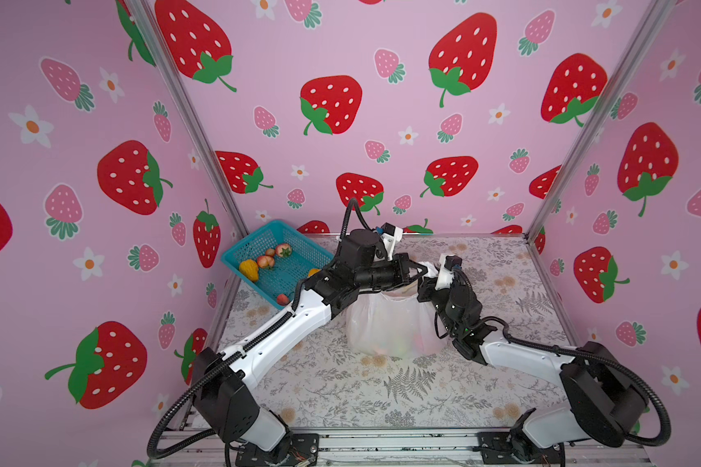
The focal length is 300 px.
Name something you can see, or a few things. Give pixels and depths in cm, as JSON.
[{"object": "aluminium base rail frame", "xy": [345, 462], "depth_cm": 74.0}, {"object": "red fake apple", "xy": [265, 261], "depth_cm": 108.9}, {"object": "yellow fake lemon", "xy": [250, 267], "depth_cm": 106.8}]
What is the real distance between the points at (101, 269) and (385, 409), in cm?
73.3
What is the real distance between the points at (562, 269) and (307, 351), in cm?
93.2
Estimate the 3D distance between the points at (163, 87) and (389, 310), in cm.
84.6
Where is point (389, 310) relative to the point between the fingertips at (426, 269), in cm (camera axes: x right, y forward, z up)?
-8.5, 5.9, -10.3
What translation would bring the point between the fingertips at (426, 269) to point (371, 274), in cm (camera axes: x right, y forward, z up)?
-12.9, -9.1, -0.8
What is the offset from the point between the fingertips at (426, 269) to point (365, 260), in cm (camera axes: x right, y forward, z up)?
-13.9, -12.7, 2.0
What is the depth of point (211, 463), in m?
0.735
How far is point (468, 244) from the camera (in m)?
1.215
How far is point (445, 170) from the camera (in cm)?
106.5
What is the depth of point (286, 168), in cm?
104.7
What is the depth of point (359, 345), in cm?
84.5
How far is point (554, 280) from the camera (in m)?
1.142
